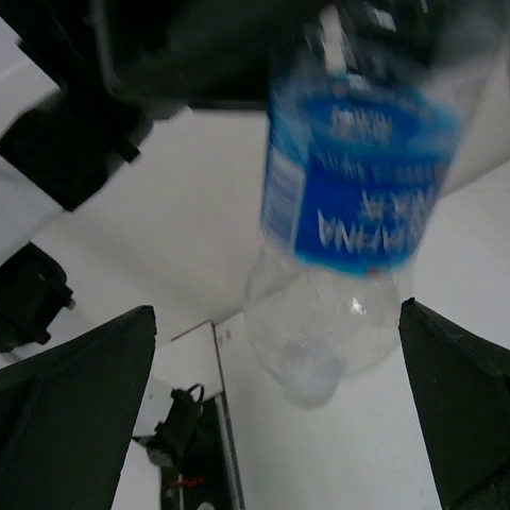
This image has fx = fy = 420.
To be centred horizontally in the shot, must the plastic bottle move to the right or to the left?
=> Left.
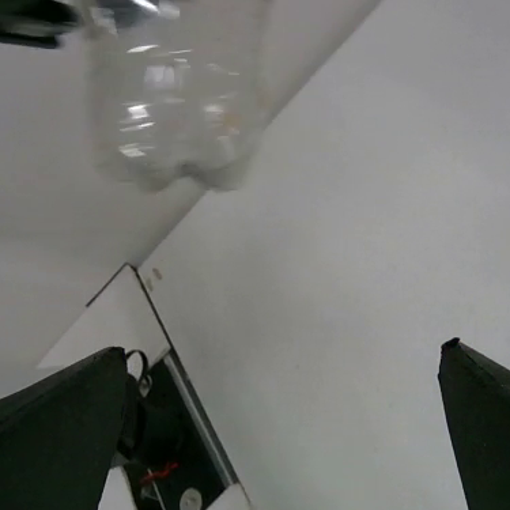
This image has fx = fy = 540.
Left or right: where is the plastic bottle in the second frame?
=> Left.
